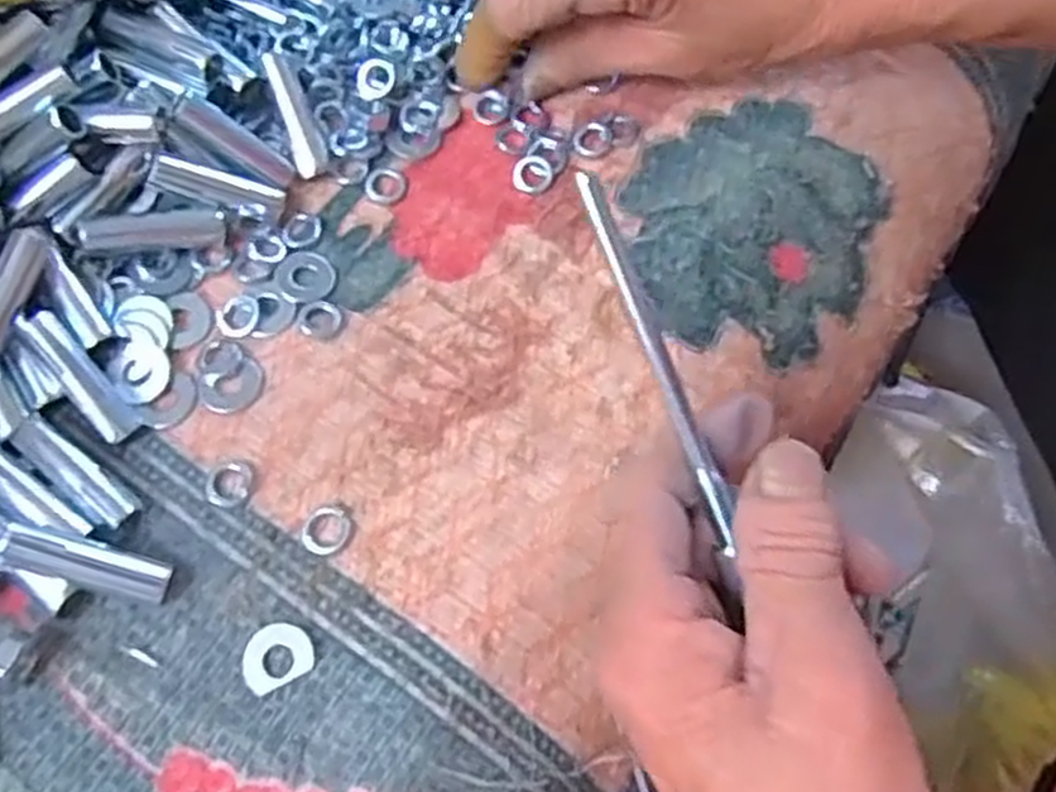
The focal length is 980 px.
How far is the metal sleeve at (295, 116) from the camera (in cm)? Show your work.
Edge pixels: (275, 52), (315, 178)
Actual size ≈ 4.3 cm
Apparent size = √((315 - 275)² + (178 - 52)²) = 132 px
Distance from the camera = focal length × actual size / apparent size = 980 × 4.3 / 132 = 31.9 cm
